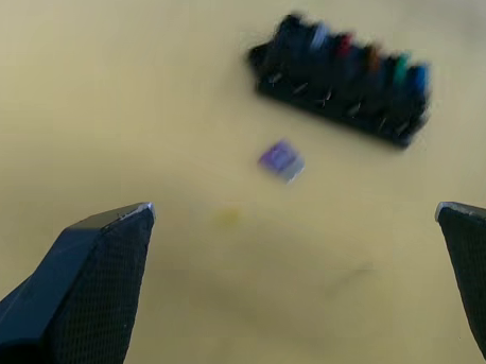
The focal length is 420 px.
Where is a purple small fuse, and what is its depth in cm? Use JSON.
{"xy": [281, 158], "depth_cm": 22.0}
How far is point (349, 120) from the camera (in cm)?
23.9
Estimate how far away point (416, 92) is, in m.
0.23
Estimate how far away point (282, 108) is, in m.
0.24
